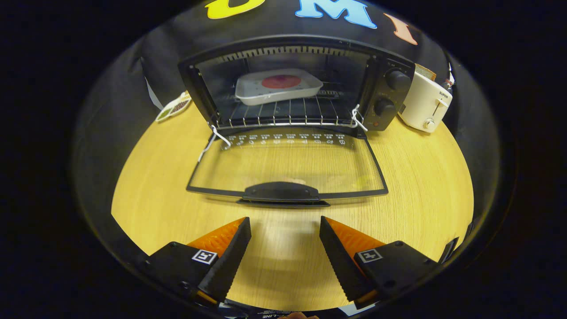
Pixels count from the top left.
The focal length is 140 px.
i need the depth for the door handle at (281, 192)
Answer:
It's about 16 cm away.
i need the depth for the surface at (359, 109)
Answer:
It's about 19 cm away.
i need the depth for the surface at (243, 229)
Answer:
It's about 12 cm away.
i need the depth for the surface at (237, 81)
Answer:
It's about 28 cm away.
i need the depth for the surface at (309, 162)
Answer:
It's about 22 cm away.
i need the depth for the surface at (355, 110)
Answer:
It's about 19 cm away.
